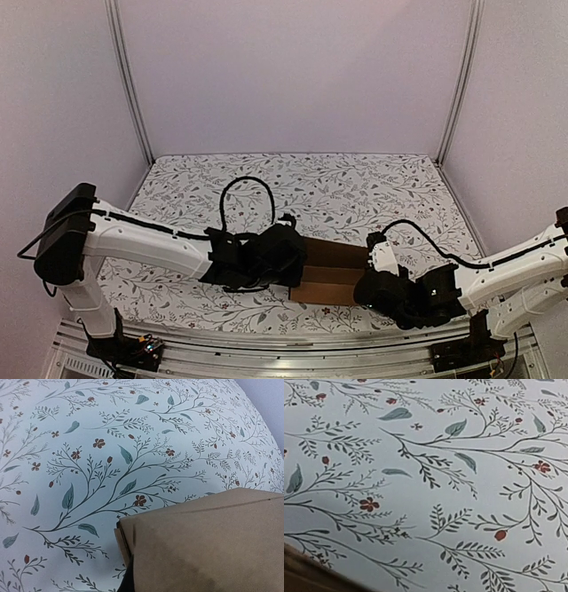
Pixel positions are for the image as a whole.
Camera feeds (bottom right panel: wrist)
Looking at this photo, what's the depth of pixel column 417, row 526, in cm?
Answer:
Its depth is about 23.3 centimetres.
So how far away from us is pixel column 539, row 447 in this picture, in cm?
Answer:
It's about 30.7 centimetres away.
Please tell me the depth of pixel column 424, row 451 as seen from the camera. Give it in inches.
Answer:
About 11.2 inches.
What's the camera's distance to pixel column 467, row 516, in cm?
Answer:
Maybe 24.3 centimetres.
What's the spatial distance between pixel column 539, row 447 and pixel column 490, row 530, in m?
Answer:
Around 0.120 metres, point to point.
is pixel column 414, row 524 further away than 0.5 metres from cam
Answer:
no
